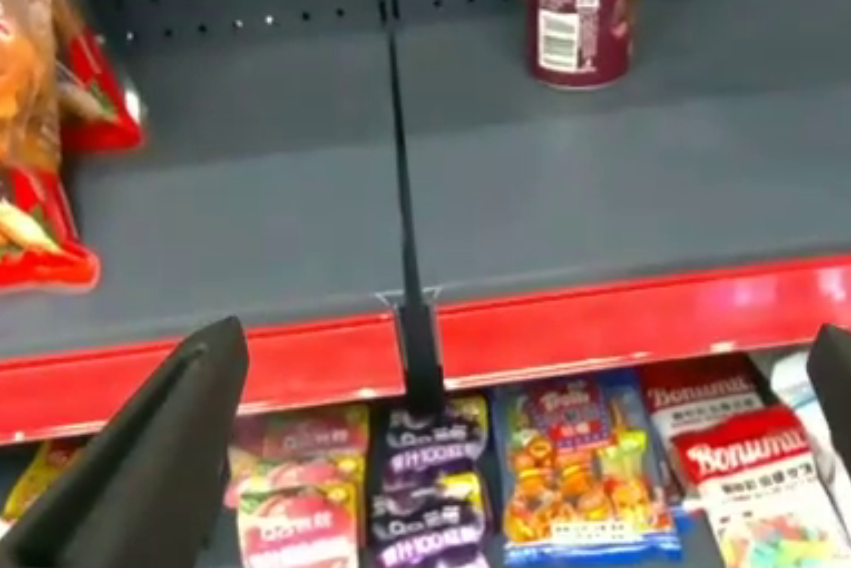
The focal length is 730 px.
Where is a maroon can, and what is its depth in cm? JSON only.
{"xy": [560, 63], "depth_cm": 43.7}
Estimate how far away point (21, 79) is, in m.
0.370
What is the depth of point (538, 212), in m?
0.365
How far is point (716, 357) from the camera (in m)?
0.803
